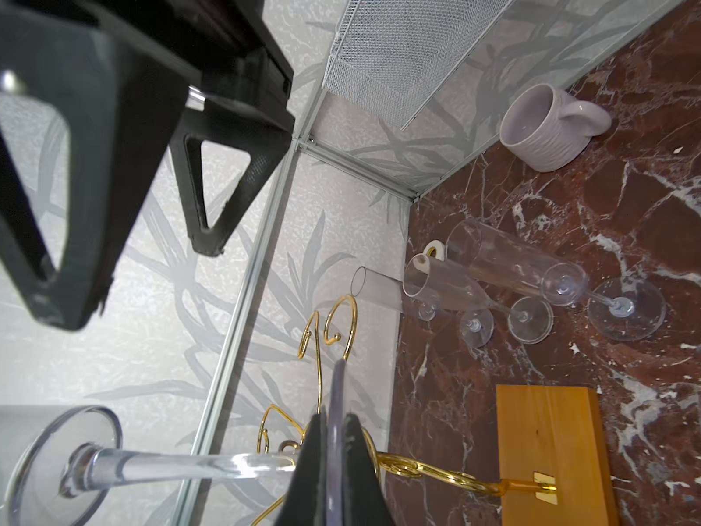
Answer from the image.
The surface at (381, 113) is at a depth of 57.3 cm.
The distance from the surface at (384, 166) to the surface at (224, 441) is 74.4 cm.
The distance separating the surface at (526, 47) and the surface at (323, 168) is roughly 50.6 cm.
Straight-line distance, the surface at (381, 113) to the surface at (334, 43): 14.3 cm.
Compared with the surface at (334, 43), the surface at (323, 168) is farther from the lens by 30.2 cm.
